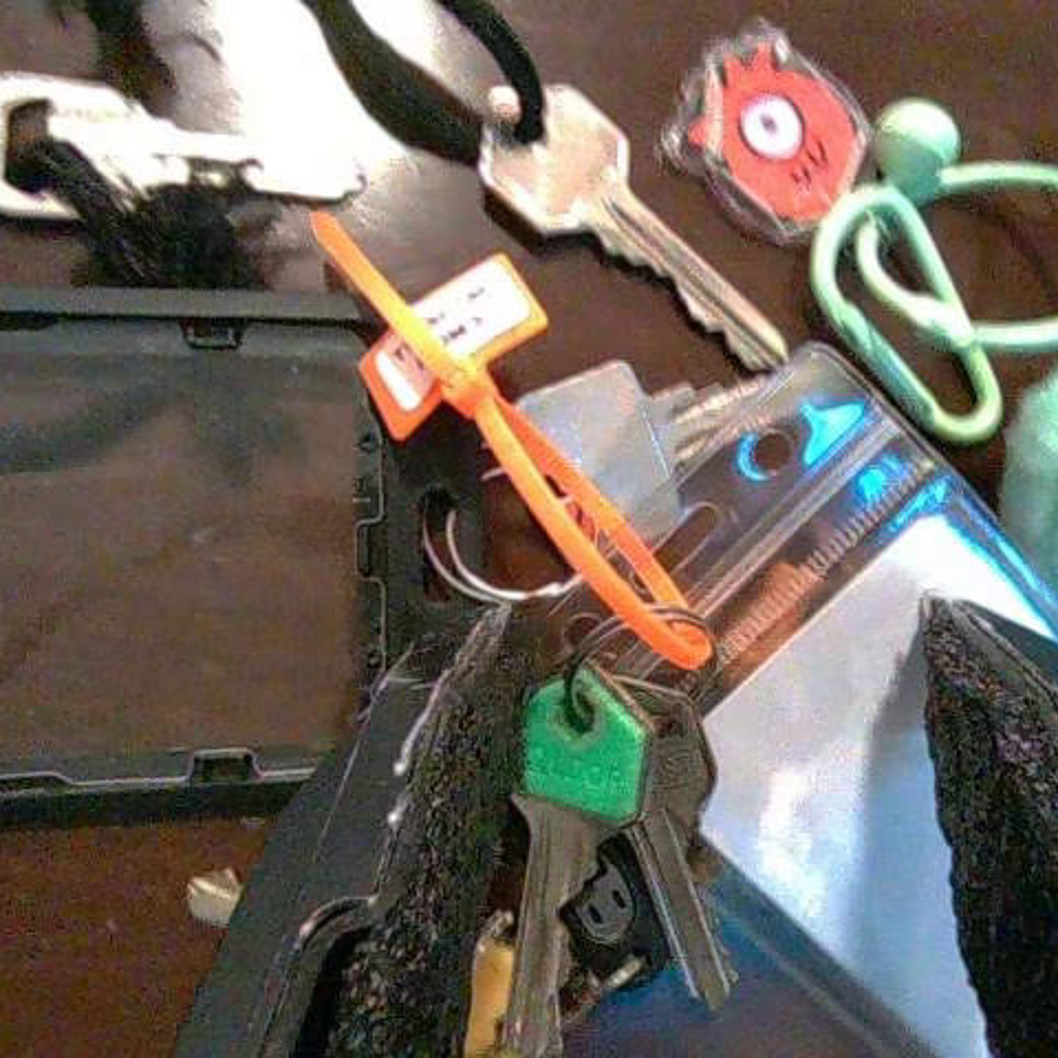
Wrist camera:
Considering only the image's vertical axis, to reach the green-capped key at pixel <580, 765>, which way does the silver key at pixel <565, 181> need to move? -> down
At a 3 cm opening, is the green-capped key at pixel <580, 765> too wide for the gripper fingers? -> no
